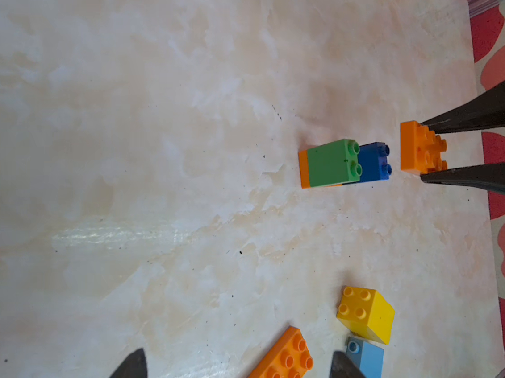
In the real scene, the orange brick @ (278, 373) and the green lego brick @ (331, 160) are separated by 15.6 centimeters, point to point.
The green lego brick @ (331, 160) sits 24.1 centimeters from the camera.
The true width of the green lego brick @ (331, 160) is 4.0 centimeters.
